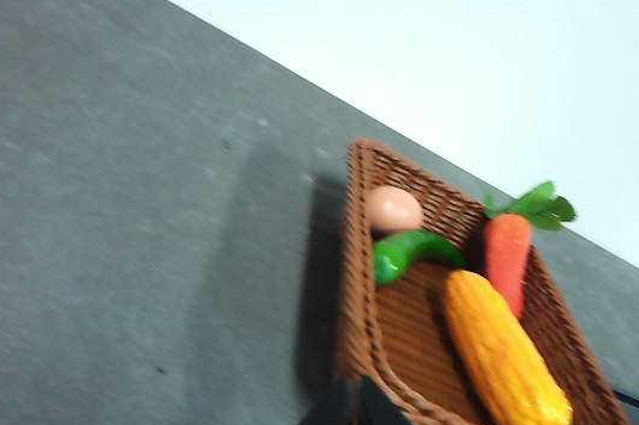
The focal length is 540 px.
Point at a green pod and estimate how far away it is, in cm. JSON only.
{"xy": [409, 254], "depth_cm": 39.4}
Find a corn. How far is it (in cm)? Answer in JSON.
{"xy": [508, 361], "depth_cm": 33.2}
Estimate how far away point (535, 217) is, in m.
0.479
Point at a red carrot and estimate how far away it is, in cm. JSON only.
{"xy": [508, 259], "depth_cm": 43.7}
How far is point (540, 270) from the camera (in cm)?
45.5
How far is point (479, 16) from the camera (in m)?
0.671
